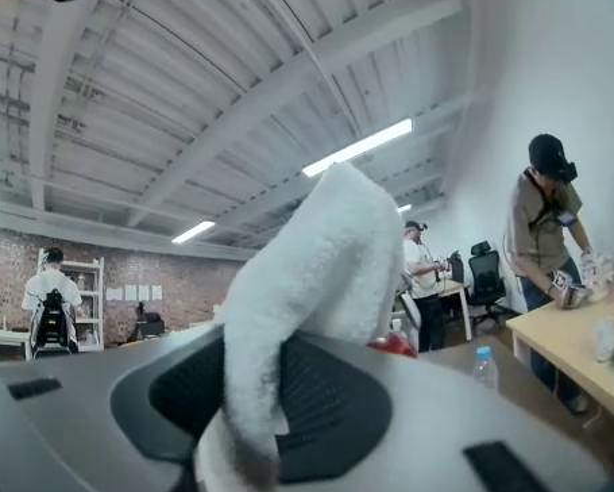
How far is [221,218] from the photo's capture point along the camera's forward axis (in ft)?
13.165

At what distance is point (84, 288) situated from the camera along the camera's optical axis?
2097 millimetres

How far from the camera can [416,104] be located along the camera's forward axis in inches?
91.47

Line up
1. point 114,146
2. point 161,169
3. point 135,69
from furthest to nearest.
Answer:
point 161,169 > point 114,146 > point 135,69

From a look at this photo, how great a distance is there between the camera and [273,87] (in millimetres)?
1430

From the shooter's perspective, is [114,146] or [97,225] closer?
[114,146]

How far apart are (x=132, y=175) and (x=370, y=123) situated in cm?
340.4

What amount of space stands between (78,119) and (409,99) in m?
3.852

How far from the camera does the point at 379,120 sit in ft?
8.167

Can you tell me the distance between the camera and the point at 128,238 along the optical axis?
307.6cm

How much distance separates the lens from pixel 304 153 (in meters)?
2.770

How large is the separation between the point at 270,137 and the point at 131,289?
150.19 inches

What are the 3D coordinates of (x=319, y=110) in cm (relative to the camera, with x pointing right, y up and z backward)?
(19.9, 151.8, -204.8)

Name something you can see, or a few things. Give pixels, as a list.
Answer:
- red extinguisher [393,342]
- cloth [312,271]

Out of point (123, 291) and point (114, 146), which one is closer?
point (114, 146)

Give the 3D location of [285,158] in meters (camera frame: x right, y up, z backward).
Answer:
(-0.280, 1.258, -2.779)

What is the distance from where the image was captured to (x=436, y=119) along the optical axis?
244.9 centimetres

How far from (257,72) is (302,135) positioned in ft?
3.551
